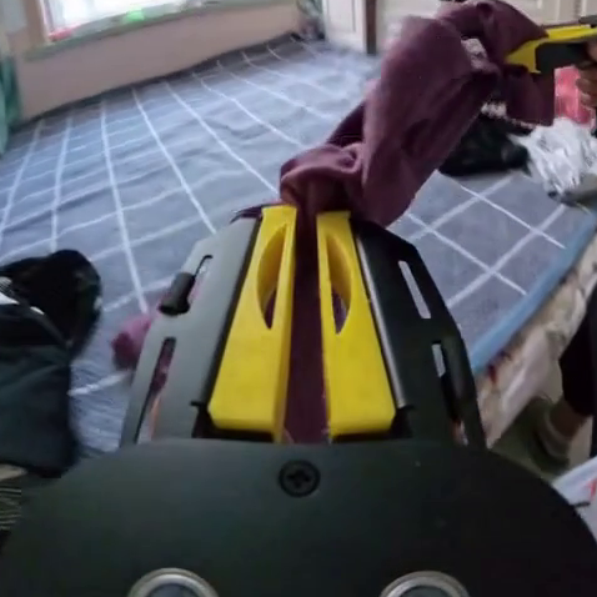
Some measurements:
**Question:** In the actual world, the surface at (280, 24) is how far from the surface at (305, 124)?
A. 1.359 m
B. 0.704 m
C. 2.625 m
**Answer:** A

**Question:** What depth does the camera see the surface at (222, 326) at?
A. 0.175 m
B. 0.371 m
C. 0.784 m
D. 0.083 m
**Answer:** D

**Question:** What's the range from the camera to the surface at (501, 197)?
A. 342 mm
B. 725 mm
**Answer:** B

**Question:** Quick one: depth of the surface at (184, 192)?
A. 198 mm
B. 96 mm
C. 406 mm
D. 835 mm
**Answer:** D

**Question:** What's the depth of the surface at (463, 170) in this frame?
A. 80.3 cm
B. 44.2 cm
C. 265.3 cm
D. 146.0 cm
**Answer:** A

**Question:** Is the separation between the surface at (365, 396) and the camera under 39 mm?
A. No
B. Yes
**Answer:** A

